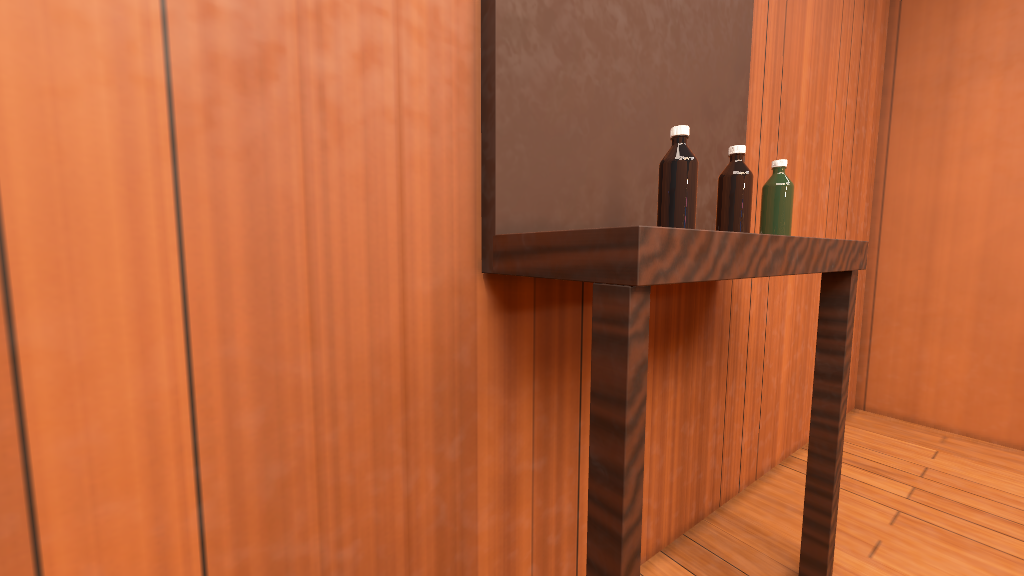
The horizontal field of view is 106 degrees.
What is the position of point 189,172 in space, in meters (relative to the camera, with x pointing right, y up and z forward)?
(-0.397, 0.142, 0.478)

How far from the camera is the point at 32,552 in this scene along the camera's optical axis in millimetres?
427

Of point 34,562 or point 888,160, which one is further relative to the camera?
point 888,160

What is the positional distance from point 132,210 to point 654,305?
103.2cm

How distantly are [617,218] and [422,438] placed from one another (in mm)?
602

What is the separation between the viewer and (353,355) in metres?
0.608

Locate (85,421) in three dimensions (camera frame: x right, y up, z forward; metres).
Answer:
(-0.486, -0.152, 0.443)

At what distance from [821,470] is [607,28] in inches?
46.78

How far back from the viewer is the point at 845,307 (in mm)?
946

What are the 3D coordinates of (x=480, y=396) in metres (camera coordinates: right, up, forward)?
(-0.061, -0.210, 0.751)

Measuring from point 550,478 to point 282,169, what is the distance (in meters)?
0.794

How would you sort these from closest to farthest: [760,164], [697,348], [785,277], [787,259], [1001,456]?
[787,259] < [697,348] < [760,164] < [785,277] < [1001,456]

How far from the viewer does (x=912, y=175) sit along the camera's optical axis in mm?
2009

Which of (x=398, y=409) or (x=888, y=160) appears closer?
(x=398, y=409)

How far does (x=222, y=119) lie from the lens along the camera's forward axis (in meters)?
0.493

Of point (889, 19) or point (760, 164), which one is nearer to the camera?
point (760, 164)

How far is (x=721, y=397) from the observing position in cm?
131.1

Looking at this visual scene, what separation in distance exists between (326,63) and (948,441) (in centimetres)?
288.0

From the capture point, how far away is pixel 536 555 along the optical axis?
87.0 cm

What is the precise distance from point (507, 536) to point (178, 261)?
764 mm

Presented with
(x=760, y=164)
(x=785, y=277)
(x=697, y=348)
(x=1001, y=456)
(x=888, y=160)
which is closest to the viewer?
(x=697, y=348)

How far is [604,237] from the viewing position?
482mm

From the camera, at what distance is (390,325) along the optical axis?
0.638 meters
